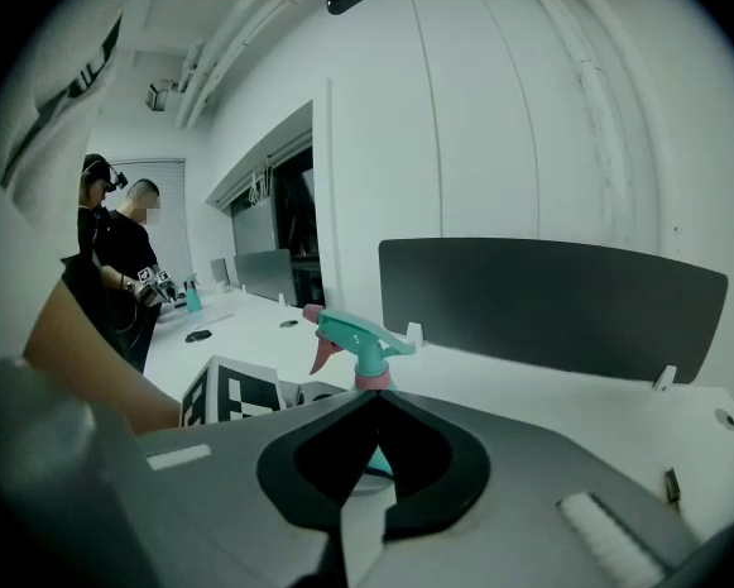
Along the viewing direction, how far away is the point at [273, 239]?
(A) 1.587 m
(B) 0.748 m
(A)
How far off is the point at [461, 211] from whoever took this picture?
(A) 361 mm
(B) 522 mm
(B)
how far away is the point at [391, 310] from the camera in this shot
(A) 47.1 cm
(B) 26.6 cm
(A)
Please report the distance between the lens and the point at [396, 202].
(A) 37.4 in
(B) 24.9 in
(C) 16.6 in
(B)
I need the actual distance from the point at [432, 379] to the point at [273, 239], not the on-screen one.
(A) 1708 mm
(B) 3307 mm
(A)
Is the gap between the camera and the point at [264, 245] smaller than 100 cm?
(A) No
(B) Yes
(A)
